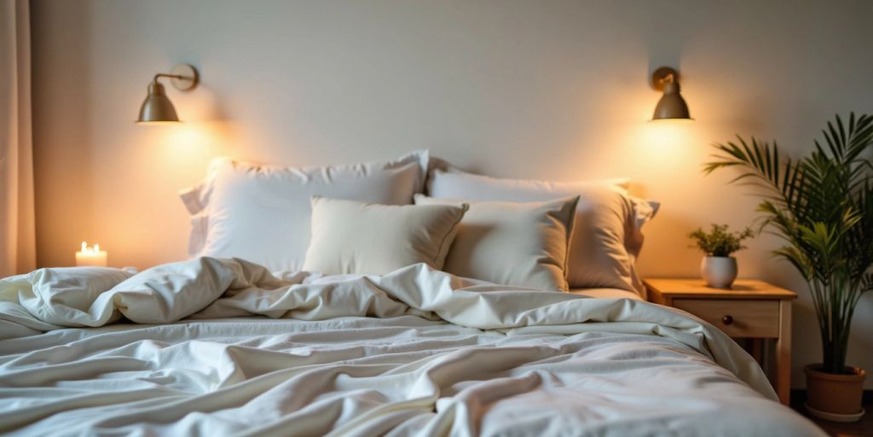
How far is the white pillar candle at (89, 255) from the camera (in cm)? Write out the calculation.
Edge pixels: (75, 254), (107, 254)
Real size ~ 14.6 cm
Size in the image = 107 - 75 = 32 px
Focal length ~ 700 px
Distance = focal length * real size / size in the image = 700 * 14.6 / 32 = 319.4 cm
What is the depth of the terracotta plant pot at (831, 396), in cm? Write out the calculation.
Edge pixels: (806, 392), (863, 392)
Real size ~ 24.1 cm
Size in the image = 863 - 806 = 57 px
Distance = focal length * real size / size in the image = 700 * 24.1 / 57 = 296.0 cm
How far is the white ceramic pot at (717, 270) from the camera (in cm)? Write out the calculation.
Edge pixels: (700, 271), (738, 271)
Real size ~ 15.6 cm
Size in the image = 738 - 700 = 38 px
Distance = focal length * real size / size in the image = 700 * 15.6 / 38 = 287.4 cm
